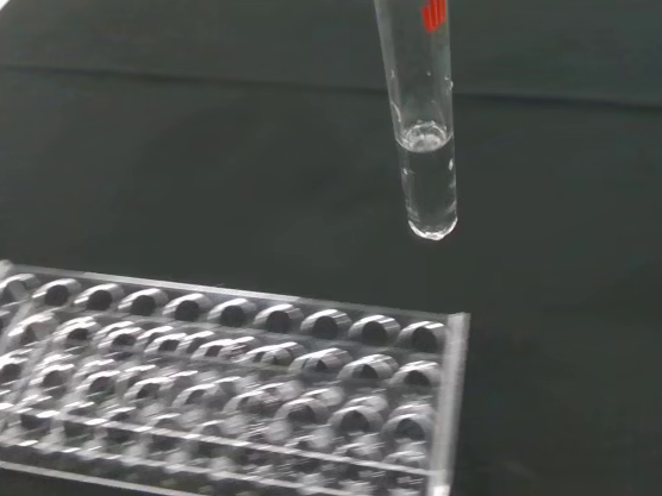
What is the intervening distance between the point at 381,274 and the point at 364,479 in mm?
137

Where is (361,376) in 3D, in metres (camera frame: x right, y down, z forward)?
(0.017, 0.073, 0.413)

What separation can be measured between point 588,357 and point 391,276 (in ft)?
0.407

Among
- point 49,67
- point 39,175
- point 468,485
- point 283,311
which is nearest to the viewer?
point 468,485

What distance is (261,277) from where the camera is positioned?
46.5cm

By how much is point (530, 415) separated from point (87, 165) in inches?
14.19

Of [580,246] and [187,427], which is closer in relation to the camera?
[187,427]

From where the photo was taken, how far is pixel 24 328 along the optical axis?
0.433 meters

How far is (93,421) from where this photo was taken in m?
0.399

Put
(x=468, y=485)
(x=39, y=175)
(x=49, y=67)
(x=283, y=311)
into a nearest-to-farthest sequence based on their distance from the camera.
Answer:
(x=468, y=485) < (x=283, y=311) < (x=39, y=175) < (x=49, y=67)

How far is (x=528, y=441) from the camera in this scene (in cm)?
38.4

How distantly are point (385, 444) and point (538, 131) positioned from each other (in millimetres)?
284

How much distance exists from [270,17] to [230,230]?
0.275 m

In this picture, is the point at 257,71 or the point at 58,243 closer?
the point at 58,243

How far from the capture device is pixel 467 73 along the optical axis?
60.5cm

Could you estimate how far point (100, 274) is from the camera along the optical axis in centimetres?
47.1

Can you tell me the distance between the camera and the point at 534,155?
1.750 ft

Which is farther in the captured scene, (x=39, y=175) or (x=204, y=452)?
(x=39, y=175)

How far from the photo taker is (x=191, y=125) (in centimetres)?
57.4

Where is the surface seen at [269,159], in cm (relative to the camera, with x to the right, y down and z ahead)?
(-4.6, -6.6, 54.2)

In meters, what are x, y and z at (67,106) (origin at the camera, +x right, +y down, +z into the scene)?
(-0.217, -0.117, 0.596)

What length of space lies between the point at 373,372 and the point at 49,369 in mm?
186

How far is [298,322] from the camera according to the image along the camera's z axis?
43.9cm
